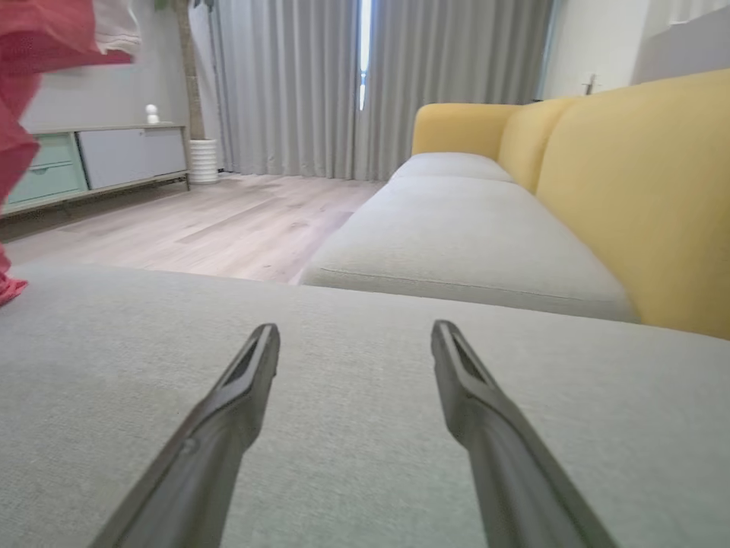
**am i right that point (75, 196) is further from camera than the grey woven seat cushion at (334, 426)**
yes

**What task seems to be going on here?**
The open gripper is over a grey sofa cushion, perhaps to tidy the sofa, but it isn't holding anything yet.

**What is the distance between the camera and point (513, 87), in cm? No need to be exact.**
about 327 cm

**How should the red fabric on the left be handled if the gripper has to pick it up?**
Pinch a loose fold of it gently and lift slowly so that it doesn't snag or pull.

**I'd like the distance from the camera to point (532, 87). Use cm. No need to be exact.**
about 325 cm

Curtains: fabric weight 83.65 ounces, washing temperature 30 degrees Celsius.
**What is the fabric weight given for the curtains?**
83.65 ounces

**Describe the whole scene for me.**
An open two-fingered gripper is held over a light grey sofa seat, with a yellow sofa back running along the right. Behind it are a pale wood floor, closed grey curtains, a low cabinet and a plant in a white pot. Something red hangs into view at the left edge.

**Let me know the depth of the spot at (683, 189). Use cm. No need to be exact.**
about 57 cm

